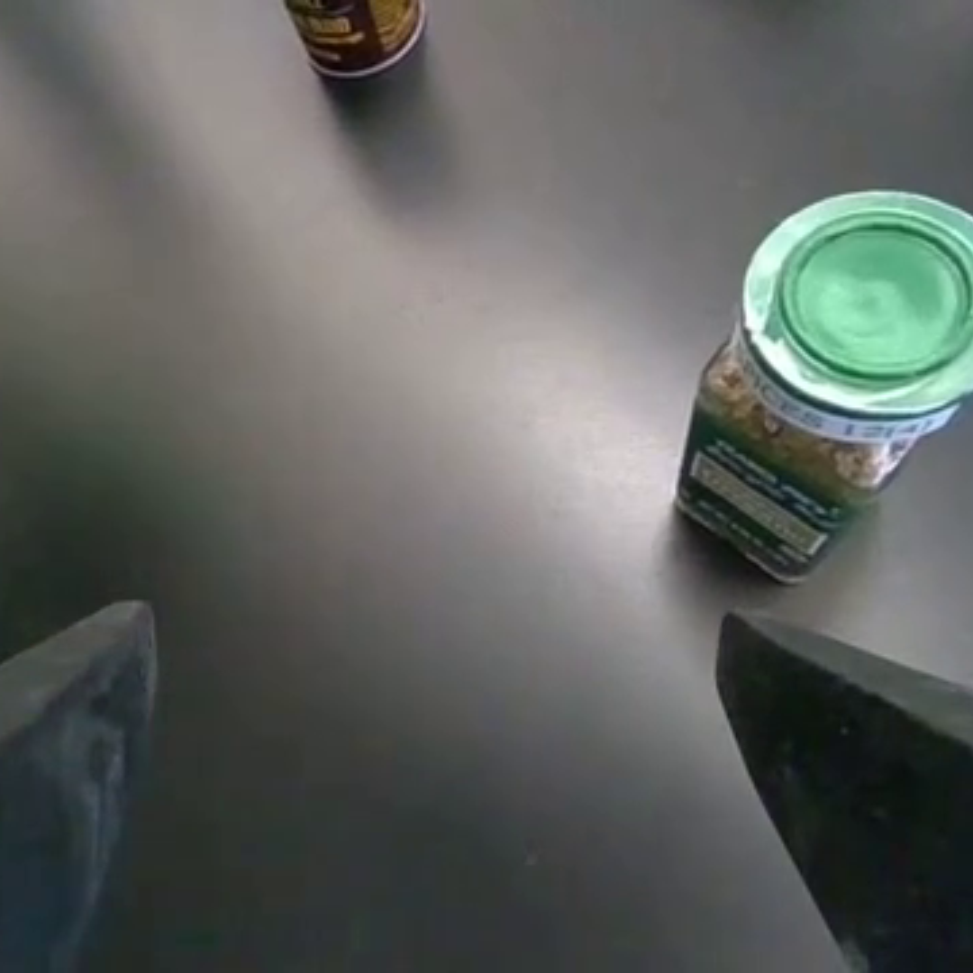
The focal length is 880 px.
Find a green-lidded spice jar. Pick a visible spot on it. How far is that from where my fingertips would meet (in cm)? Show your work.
Where the fingertips would meet: pixel (443, 641), depth ≈ 10.9 cm
Green-lidded spice jar: pixel (885, 298), depth ≈ 15.2 cm
Ahead = object depth - fingertip depth = 15.2 - 10.9 = 4.3 cm
Right of the fingertips ≈ 8.1 cm
Down from the fingertips ≈ -5.2 cm
Total distance = √(ahead² + right² + down²) = √(4.3² + 8.1² + (-5.2)²) = 10.5 cm
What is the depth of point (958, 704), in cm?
7.7
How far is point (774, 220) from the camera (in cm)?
28.0
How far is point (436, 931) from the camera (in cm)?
24.1
